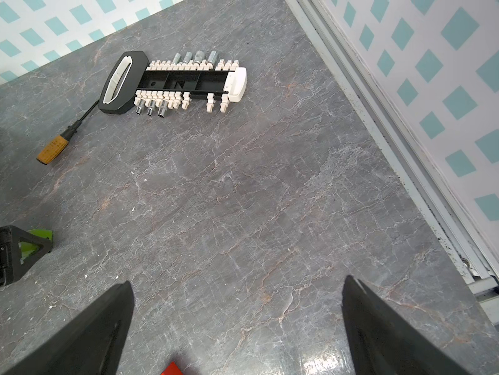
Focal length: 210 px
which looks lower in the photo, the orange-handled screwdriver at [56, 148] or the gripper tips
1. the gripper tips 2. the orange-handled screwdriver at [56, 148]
1.

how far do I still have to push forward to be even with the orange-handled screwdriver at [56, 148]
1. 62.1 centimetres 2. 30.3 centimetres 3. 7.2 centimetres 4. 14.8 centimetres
2.

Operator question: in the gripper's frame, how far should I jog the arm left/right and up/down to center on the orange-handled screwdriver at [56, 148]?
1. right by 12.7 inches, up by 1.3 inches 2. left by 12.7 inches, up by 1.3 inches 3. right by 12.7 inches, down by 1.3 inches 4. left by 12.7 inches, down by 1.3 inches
4.

